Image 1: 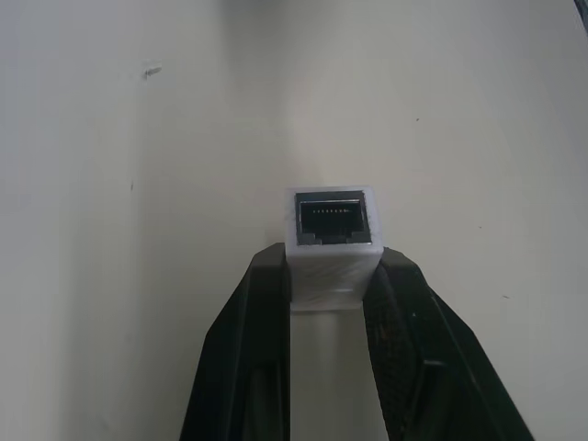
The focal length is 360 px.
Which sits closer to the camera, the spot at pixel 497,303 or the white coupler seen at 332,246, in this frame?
The white coupler seen at 332,246, I think.

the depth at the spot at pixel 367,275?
Somewhere near 3.3 inches.

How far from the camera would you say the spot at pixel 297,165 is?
4.8 inches, roughly.

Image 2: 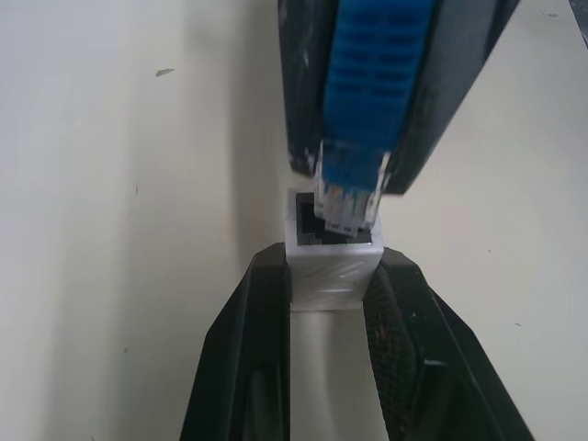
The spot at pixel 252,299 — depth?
Looks like 2.7 inches.

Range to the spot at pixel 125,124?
It's about 4.9 inches away.

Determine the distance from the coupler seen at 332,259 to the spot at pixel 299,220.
About 0.4 inches, straight-line.

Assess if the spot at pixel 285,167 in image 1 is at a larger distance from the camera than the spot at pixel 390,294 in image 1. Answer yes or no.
yes

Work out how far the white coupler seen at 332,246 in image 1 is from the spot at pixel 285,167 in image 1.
They're about 2.0 inches apart.

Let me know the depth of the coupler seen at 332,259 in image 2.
3.0 inches from the camera.

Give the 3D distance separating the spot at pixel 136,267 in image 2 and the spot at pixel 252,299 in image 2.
Close to 2.0 inches.

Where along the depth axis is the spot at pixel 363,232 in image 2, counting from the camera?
Somewhere near 3.1 inches.

